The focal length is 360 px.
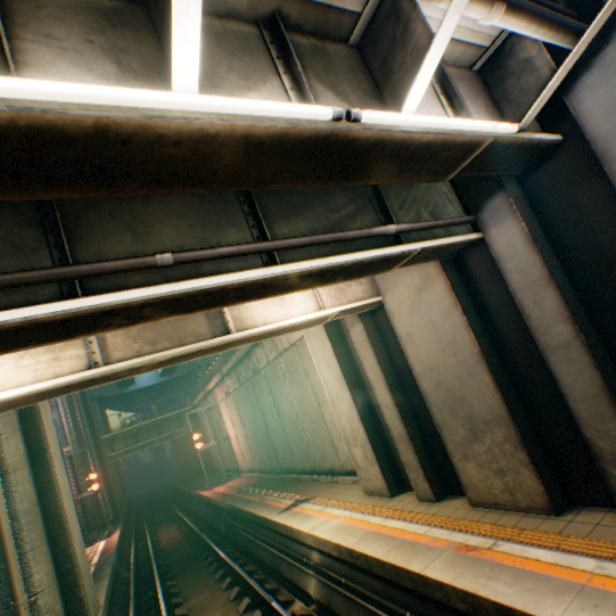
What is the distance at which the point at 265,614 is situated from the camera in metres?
7.62

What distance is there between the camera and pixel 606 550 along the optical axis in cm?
387

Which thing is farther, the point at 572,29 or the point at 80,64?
the point at 572,29

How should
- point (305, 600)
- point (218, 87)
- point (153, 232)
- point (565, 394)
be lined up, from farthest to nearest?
point (305, 600), point (565, 394), point (153, 232), point (218, 87)

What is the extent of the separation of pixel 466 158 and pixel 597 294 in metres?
2.41

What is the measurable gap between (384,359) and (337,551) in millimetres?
4066

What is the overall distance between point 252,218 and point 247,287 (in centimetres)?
82

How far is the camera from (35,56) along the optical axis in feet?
7.08

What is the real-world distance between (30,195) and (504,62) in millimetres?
4751

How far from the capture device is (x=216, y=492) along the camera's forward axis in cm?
1973

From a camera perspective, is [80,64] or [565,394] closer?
[80,64]

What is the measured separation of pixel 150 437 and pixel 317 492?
25.1 meters

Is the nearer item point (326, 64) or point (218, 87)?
point (218, 87)

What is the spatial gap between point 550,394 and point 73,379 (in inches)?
256

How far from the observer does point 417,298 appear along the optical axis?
646 centimetres

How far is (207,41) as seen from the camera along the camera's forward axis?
2761mm

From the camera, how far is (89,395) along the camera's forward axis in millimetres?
28166

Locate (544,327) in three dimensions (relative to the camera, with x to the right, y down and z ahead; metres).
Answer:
(3.11, 0.26, 4.64)

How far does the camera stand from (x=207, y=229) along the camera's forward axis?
3.80m

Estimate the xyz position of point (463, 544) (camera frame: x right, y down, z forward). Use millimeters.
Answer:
(2354, 3572, 5181)

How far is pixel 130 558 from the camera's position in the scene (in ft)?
56.0

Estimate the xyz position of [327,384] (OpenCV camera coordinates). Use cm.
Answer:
(55, 210, 979)

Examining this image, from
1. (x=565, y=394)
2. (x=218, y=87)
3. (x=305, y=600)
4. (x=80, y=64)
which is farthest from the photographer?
(x=305, y=600)
